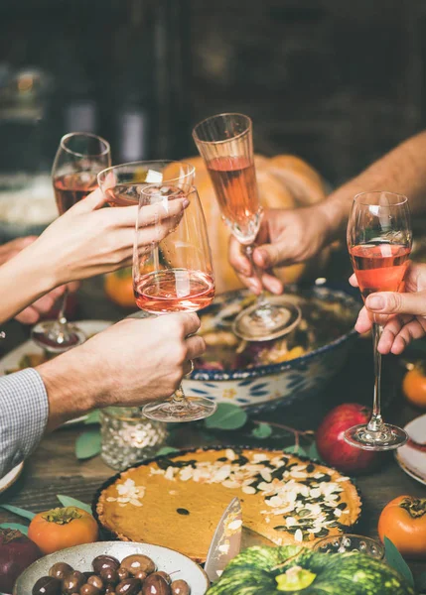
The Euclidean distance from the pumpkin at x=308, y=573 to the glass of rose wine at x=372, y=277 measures 33 cm.
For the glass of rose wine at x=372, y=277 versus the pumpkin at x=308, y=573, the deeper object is the glass of rose wine.
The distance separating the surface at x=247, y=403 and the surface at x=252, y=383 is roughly 3 cm.
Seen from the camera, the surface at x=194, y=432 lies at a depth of 134 cm.
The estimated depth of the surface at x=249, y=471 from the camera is 120 cm.
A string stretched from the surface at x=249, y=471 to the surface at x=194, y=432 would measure 15 cm.
